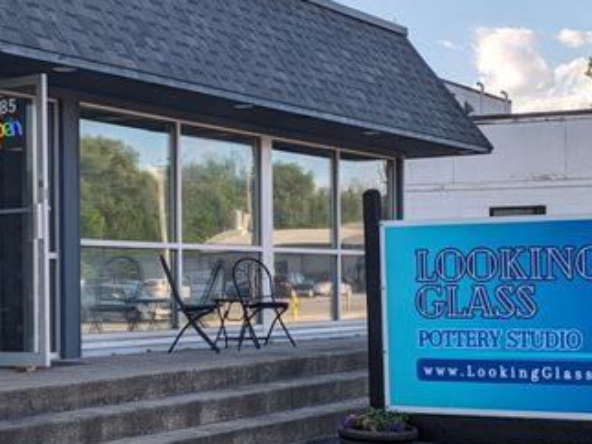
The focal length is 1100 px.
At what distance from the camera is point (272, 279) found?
12.4 meters

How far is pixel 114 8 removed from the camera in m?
9.15

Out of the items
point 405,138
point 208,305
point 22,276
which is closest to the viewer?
point 22,276

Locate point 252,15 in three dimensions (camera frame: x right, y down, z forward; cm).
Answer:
(-45, -211, 1127)

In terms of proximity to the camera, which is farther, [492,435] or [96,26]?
[96,26]

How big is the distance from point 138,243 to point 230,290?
5.14ft

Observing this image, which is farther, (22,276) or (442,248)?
(22,276)

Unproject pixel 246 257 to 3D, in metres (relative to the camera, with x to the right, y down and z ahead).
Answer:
(-0.54, 0.39, 11.97)

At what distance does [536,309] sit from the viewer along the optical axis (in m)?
6.59

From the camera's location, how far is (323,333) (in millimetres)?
13081

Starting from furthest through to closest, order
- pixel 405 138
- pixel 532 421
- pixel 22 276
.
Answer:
1. pixel 405 138
2. pixel 22 276
3. pixel 532 421

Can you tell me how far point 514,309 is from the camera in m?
6.64

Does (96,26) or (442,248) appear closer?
(442,248)

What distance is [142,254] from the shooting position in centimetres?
1061

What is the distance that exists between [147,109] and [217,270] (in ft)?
6.41

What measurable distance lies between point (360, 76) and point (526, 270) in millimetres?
6094

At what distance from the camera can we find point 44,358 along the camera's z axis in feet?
27.2

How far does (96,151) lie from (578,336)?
17.4 feet

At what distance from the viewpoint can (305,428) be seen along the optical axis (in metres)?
8.78

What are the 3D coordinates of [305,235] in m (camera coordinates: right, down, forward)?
(0.11, 0.17, 13.15)

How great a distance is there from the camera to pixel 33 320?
8422 mm

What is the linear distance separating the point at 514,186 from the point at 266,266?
440 inches

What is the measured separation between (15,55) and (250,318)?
13.0 feet
